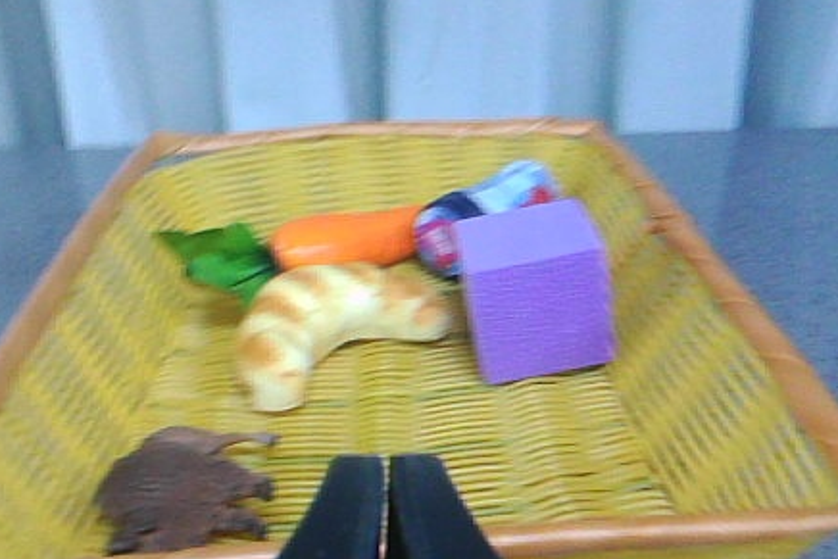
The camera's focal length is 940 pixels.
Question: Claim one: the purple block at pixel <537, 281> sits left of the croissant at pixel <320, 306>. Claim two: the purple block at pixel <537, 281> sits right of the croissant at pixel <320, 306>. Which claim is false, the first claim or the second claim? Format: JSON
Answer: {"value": "the first claim"}

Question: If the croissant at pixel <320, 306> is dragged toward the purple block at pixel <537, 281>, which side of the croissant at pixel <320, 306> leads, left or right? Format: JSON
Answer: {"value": "right"}

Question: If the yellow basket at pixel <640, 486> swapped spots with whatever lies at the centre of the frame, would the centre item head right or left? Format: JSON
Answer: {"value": "right"}

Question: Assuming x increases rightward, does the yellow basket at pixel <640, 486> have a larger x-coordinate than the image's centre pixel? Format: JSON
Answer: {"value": "yes"}

